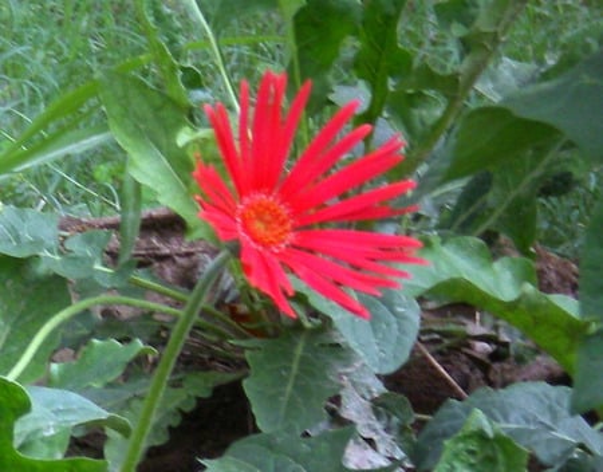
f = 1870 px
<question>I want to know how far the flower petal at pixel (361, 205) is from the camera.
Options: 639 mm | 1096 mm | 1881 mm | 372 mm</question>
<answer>639 mm</answer>
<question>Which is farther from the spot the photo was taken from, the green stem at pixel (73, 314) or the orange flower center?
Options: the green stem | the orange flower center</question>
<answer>the green stem</answer>
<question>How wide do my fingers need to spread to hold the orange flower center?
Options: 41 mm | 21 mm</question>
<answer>21 mm</answer>
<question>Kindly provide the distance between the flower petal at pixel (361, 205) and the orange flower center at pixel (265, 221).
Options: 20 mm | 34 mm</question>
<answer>34 mm</answer>
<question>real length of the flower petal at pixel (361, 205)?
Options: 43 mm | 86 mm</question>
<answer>43 mm</answer>
